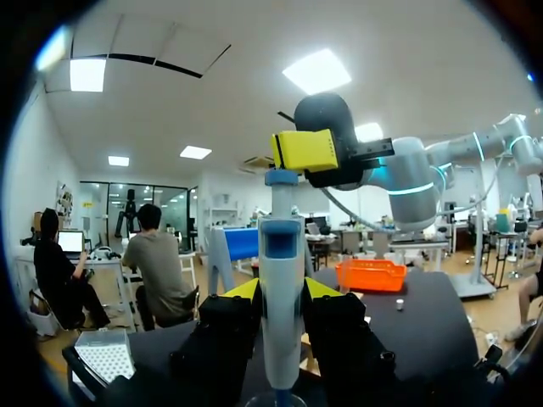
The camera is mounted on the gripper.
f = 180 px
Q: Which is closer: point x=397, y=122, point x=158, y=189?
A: point x=397, y=122
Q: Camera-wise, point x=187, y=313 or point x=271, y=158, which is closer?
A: Point x=187, y=313 is closer to the camera.
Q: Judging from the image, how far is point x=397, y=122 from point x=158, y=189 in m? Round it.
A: My estimate is 6.5 m.
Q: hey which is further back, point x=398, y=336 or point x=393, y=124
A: The farther one is point x=393, y=124.
